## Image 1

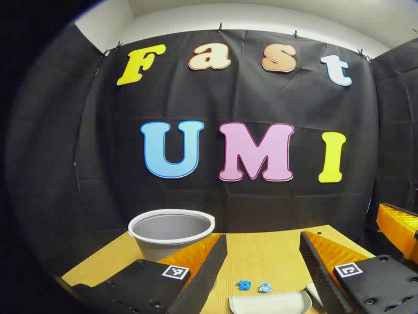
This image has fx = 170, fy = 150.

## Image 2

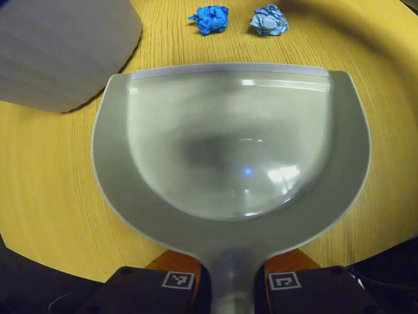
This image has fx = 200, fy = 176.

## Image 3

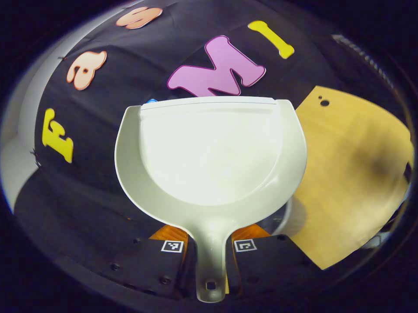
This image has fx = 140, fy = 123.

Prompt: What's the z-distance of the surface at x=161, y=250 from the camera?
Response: 6.0 centimeters

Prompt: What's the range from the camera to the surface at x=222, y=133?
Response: 12.8 centimeters

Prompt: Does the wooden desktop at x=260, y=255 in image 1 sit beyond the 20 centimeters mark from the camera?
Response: Yes

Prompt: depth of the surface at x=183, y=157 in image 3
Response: 12.8 centimeters

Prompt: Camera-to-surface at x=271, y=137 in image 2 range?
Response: 13.7 centimeters

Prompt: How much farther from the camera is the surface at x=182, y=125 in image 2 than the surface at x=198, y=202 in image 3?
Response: 2.3 centimeters

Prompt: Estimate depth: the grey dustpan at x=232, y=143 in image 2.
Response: 14.0 centimeters

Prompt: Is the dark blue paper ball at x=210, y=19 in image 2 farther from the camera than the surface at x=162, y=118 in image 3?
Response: Yes

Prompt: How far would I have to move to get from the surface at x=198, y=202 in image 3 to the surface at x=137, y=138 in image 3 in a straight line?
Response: 9.5 centimeters

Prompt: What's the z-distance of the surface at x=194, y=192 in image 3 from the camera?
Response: 12.4 centimeters

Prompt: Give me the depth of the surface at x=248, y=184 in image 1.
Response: 71.5 centimeters

